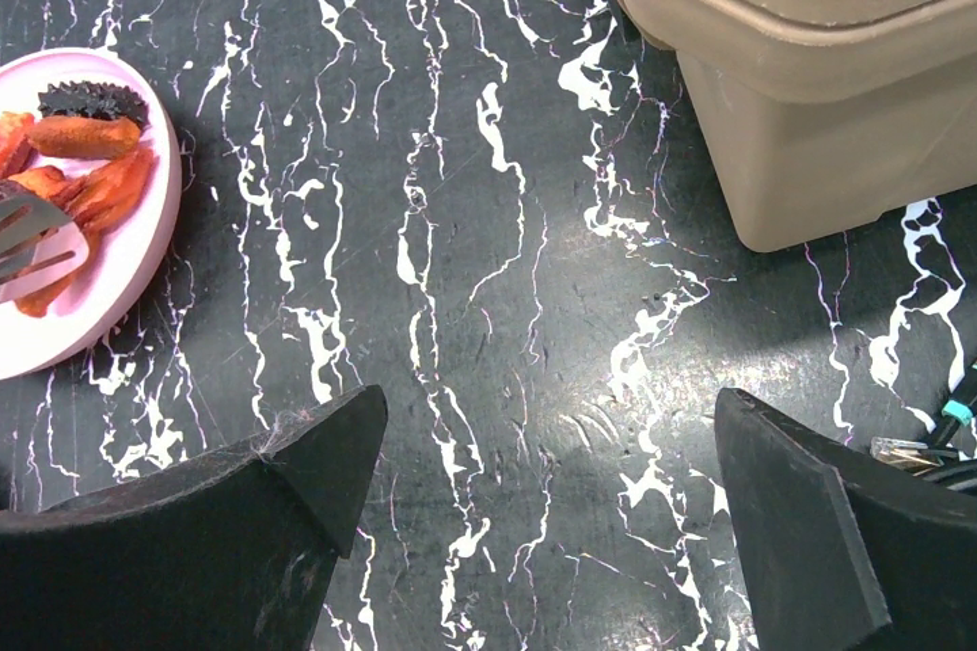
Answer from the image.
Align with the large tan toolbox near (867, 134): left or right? Right
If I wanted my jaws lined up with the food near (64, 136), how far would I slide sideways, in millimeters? Left by 276 millimeters
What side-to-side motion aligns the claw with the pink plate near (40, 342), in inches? Left by 11.5 inches
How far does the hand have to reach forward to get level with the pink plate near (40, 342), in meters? 0.127 meters
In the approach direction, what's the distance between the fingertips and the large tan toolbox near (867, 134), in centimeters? 6.4 centimeters
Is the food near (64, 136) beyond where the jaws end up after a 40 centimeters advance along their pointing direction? No
